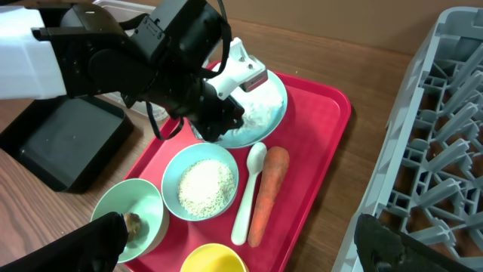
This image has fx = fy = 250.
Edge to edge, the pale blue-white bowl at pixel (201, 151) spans 12 cm.
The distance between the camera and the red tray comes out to 41 cm.
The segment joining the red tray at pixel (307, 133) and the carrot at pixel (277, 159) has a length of 9 cm.
